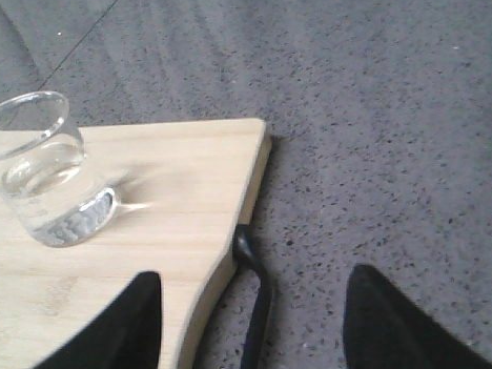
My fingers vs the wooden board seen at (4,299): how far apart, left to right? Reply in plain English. The lateral shift required before the jaws line up with the wooden board seen at (4,299) is 111 millimeters left.
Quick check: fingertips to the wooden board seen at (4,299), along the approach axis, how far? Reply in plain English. Along the gripper's pointing direction, the wooden board seen at (4,299) lies ahead of the fingertips by 97 millimeters.
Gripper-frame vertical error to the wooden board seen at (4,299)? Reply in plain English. In the gripper's frame, the vertical correction needed to align with the wooden board seen at (4,299) is 65 millimeters down.
